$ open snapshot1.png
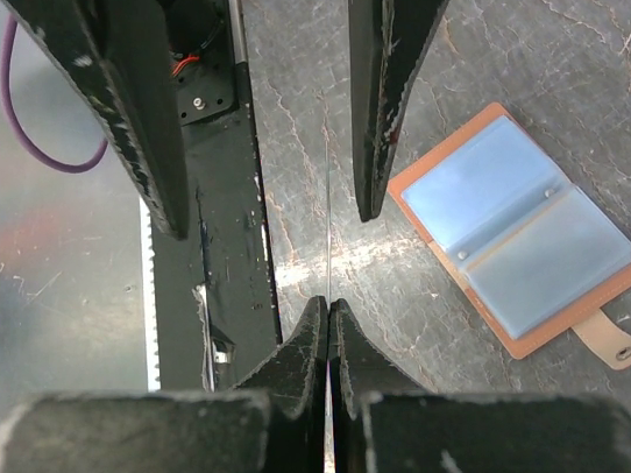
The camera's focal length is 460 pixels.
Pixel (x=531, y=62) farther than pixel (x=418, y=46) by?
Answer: 25.5 cm
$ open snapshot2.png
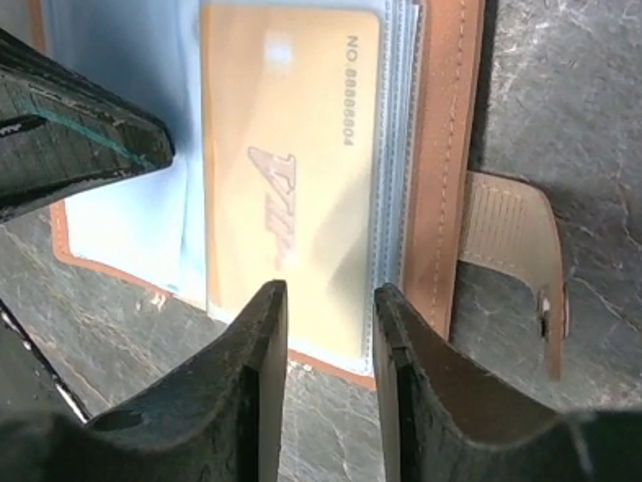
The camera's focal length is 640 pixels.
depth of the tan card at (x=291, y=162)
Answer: 16.5 cm
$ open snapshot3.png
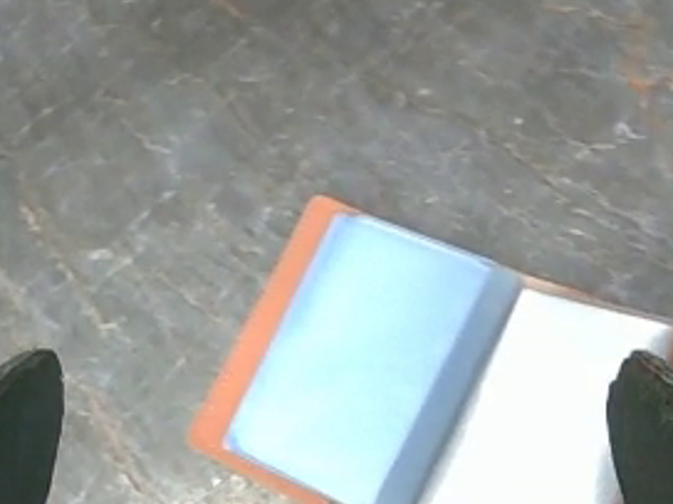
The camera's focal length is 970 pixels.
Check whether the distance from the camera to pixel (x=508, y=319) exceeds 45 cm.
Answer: no
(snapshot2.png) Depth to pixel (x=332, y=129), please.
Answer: 15.4 cm
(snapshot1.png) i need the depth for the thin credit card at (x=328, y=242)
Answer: 36.9 cm
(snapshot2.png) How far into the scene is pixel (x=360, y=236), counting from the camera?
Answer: 15.9 cm
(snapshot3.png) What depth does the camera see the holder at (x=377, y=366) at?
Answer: 33.3 cm
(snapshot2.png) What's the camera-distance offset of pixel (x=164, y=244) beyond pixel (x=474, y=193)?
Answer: 7.1 cm
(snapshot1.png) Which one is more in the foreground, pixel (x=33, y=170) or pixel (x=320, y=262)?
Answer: pixel (x=320, y=262)
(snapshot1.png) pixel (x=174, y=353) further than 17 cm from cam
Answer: yes
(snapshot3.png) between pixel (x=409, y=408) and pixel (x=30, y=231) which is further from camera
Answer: pixel (x=30, y=231)
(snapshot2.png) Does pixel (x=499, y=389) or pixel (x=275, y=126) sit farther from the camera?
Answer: pixel (x=275, y=126)
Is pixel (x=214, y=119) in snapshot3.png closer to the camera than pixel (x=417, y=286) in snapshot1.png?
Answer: no
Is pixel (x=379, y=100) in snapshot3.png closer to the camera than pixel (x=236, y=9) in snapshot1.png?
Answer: yes
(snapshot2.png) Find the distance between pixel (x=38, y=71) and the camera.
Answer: 16.8 cm
